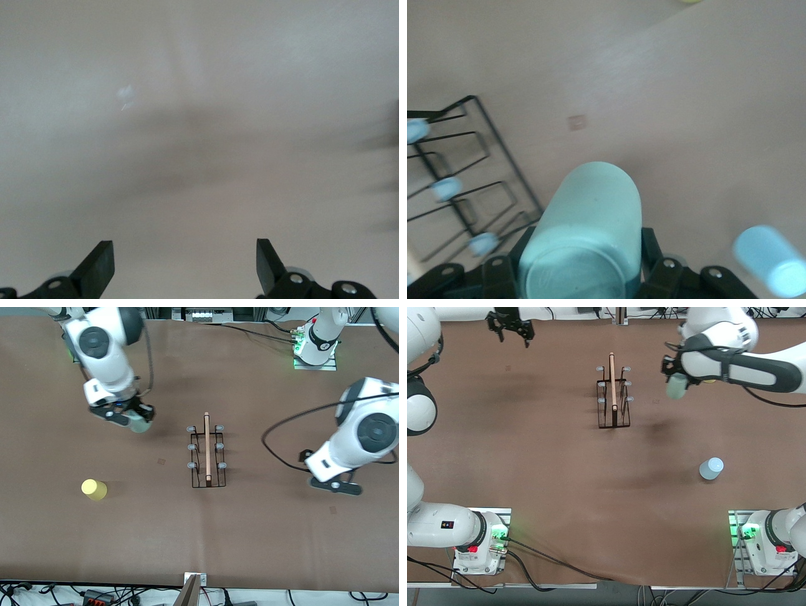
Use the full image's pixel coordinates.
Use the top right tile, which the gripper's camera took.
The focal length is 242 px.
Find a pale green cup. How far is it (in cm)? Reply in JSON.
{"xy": [588, 212], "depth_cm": 12.1}
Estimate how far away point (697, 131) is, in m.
0.378
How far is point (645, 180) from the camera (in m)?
0.392
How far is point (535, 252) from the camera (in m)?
0.108
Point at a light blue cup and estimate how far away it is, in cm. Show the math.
Pixel: (772, 258)
Endpoints: (758, 278), (791, 245)
Size in the image = √((791 − 758)² + (278 − 245)²) = 47 px
True size ≈ 6.7 cm
Distance from the camera = focal length × true size / size in the image = 242 × 6.7 / 47 = 34.5 cm
